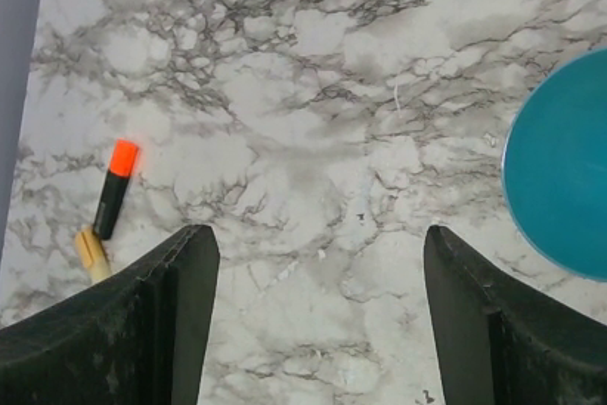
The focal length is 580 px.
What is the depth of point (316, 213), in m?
0.471
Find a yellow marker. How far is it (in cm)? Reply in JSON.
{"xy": [90, 250], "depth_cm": 60.4}
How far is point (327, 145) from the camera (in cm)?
47.2
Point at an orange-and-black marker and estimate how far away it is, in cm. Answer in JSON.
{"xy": [126, 152], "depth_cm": 59.1}
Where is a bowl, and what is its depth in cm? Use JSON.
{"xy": [603, 130], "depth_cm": 25.0}
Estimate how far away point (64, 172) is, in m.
0.669
